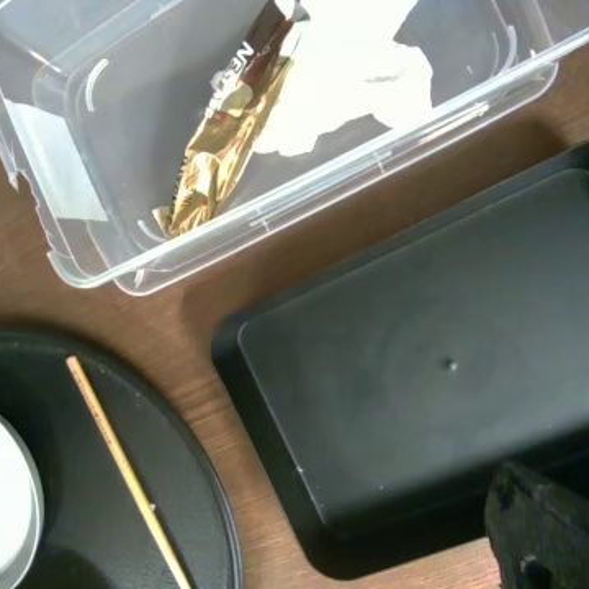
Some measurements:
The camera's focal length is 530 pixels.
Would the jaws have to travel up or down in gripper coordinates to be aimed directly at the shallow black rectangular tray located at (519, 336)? Down
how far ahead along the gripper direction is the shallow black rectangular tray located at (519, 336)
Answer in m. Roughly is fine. 0.22 m
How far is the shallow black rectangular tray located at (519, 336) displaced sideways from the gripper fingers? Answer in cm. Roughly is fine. Right by 18 cm
